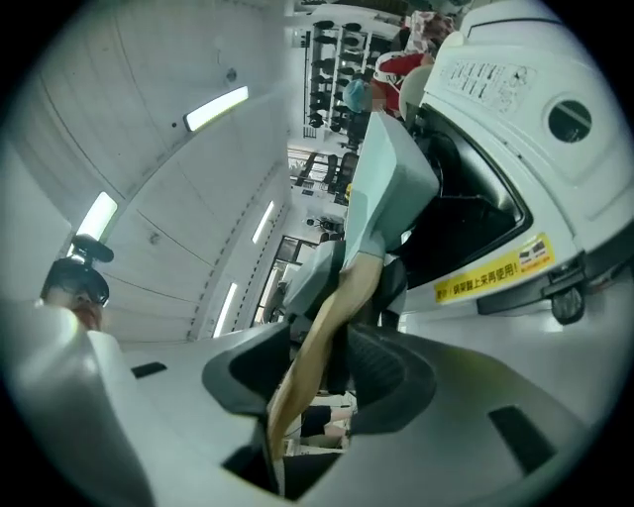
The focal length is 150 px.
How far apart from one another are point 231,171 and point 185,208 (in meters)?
1.075

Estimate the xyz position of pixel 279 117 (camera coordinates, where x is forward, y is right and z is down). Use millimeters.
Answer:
(2689, -854, -3106)

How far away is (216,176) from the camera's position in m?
1.936

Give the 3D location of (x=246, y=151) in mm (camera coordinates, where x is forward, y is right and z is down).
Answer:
(2371, -1347, -1934)

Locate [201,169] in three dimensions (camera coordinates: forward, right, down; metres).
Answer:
(1.613, -1.598, -1.149)

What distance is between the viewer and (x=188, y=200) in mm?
1584

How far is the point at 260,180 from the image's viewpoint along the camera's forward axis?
3232 millimetres

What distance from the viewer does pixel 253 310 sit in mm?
3950

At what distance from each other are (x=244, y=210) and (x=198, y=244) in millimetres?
1326

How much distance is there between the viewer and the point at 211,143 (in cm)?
157.6

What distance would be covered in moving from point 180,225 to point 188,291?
1.069 m

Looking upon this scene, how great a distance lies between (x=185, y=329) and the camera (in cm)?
187.2

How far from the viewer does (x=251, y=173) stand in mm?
2809

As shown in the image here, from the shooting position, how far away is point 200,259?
208.2 cm

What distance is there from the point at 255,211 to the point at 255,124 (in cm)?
181.8

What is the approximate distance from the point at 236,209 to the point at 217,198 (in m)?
0.597

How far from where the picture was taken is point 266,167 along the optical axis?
3.335 m
